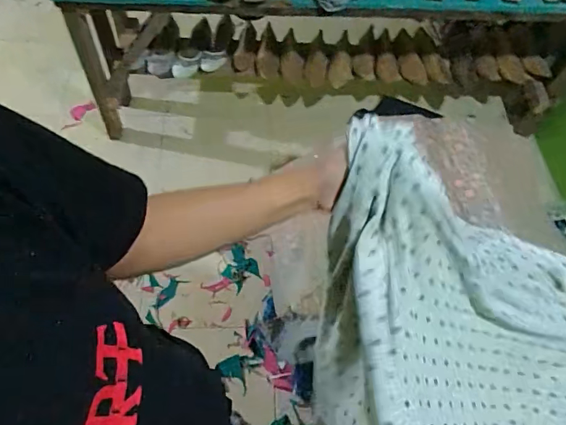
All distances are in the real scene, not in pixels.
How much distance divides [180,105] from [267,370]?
3.343 ft

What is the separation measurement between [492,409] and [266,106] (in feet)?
4.59

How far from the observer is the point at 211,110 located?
1.68 m

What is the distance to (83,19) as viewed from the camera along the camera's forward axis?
3.603 ft

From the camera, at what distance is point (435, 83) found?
1.56m

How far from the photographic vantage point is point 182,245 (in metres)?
0.45

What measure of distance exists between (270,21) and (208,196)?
4.085 feet

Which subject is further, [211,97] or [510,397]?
[211,97]

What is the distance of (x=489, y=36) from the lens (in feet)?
5.22

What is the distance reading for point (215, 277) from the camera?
1378 millimetres

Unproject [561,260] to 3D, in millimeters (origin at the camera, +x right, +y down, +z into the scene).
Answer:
(418, 72, 667)

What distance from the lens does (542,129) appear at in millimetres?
1537

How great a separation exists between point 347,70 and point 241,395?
1112 mm

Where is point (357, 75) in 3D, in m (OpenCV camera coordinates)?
(0.264, -0.487, 1.541)

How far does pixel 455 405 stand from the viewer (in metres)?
0.51

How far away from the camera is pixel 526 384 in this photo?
0.58 metres

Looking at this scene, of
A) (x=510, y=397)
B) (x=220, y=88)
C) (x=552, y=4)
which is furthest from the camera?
(x=220, y=88)

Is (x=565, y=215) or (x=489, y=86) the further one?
(x=489, y=86)

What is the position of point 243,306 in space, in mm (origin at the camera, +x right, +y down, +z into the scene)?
(-120, 284, 1352)

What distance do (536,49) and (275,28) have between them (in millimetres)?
907

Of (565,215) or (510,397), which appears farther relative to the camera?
(565,215)

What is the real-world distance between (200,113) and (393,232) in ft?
4.44

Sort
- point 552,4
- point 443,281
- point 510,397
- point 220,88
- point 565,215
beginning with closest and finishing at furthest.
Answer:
point 443,281, point 510,397, point 552,4, point 565,215, point 220,88
